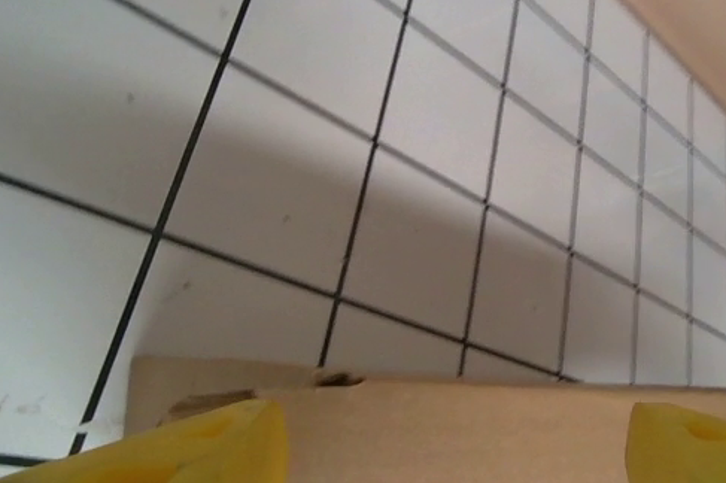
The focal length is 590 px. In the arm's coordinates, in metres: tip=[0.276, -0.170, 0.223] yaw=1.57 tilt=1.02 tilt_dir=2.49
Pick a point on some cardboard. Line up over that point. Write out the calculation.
Cardboard: pixel (415, 471)
Where the gripper would land: (94, 402)
Gap right in the picture ≈ 0.042 m
Gap up in the picture ≈ -0.015 m
Picture right, in the arm's axes = (cos(yaw), sin(yaw)) = (cos(1.57), sin(1.57)) = (0.001, 1.000)
Picture up, in the arm's axes = (-sin(yaw), cos(yaw)) = (-1.000, 0.001)
Move = gap right × picture right + gap up × picture up = 0.042 × (0.001, 1.000) + (-0.015) × (-1.000, 0.001) = (0.015, 0.042) m
Goal = tip + move = (0.276, -0.170) + (0.015, 0.042) = (0.291, -0.128) m
Distance to move = √(0.015² + 0.042²) = 0.045 m
Lined up before the move (within 0.02 m)? 0.045 ≥ 0.02, so no
